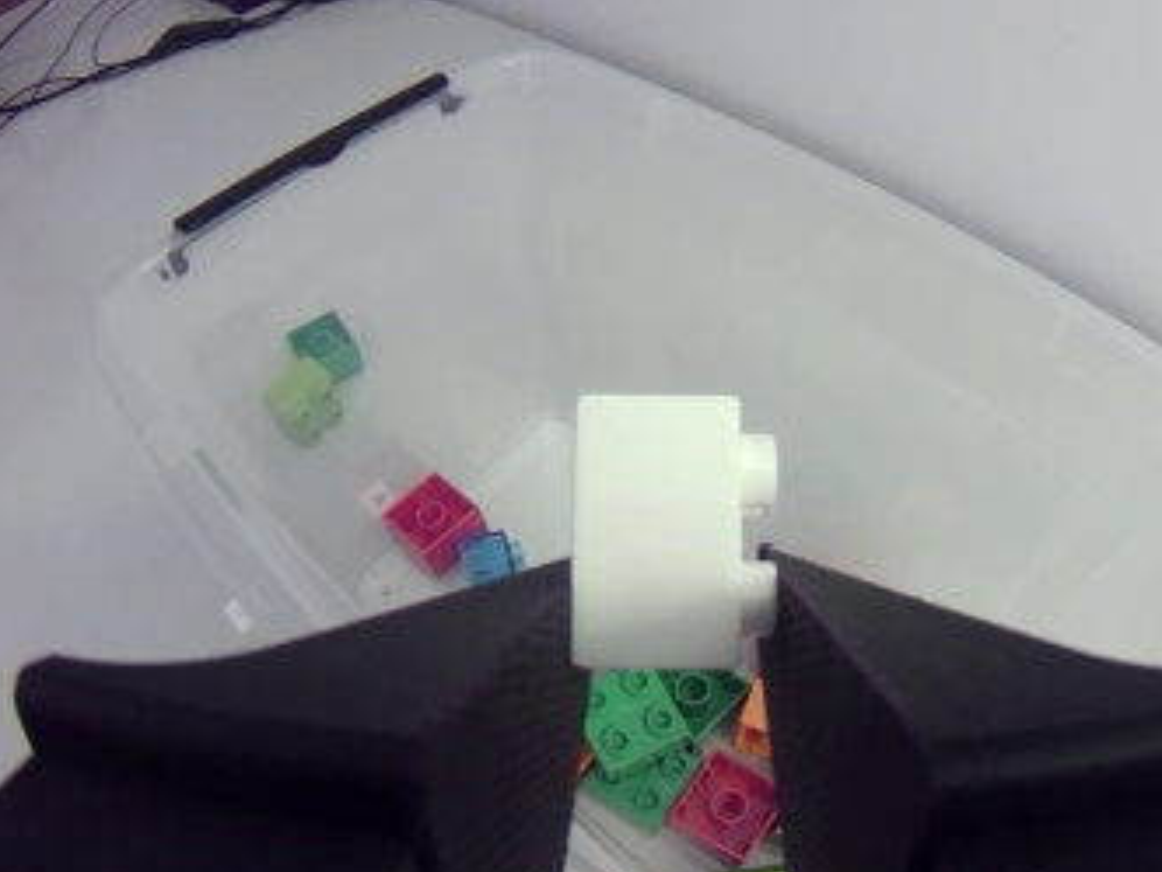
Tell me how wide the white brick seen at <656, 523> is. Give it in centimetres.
2.0 centimetres
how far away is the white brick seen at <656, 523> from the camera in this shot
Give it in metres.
0.093 metres
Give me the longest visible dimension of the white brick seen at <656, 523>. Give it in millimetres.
33 millimetres
